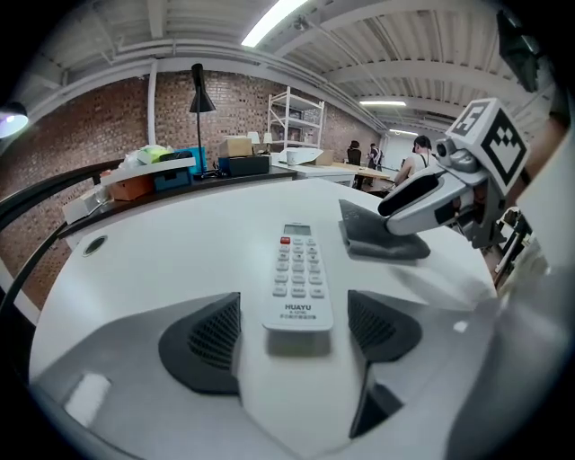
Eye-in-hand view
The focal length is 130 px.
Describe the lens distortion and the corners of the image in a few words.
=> Strong fisheye curvature, with dark corners.
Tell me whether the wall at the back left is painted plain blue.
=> No, it's brick.
Order the point at (301, 159) and the point at (344, 116) by distance to the camera: which is closest? Tell me briefly.
=> The point at (301, 159) is closer.
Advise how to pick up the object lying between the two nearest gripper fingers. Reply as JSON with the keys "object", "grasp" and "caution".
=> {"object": "white remote control", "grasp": "close the fingers on its two long side edges", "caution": "grip gently and avoid pressing the buttons"}
Find out if the remote control at (296, 269) is farther than 0.1 feet from the camera
=> yes
